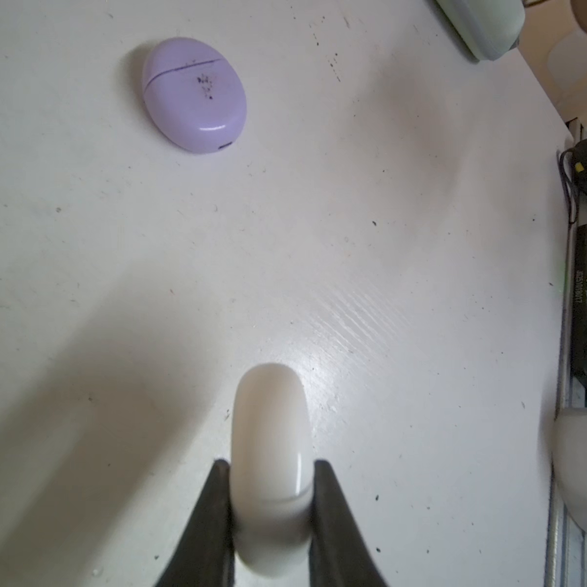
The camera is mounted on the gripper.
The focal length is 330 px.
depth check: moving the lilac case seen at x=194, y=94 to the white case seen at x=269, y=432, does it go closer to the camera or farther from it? closer
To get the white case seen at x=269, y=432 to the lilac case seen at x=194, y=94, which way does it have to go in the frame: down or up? up
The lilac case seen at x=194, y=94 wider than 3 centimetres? yes
